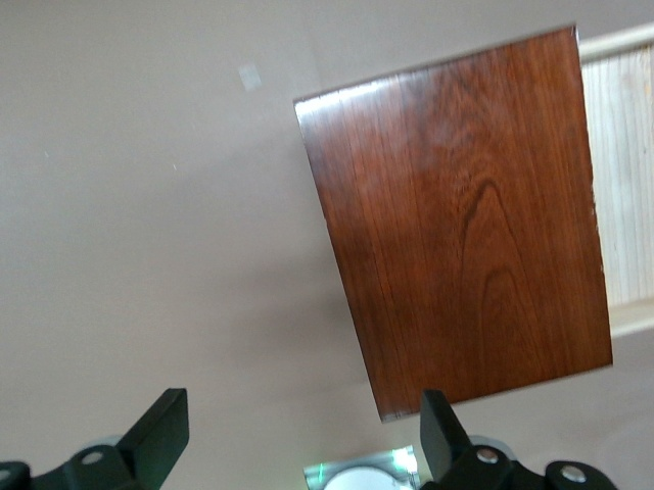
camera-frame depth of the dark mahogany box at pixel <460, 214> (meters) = 0.38
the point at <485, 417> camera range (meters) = 0.67
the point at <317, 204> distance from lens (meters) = 0.59
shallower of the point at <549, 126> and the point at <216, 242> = point at <549, 126>
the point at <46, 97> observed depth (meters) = 0.55
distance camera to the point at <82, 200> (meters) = 0.58
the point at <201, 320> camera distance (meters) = 0.63
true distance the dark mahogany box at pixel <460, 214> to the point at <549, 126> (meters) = 0.11
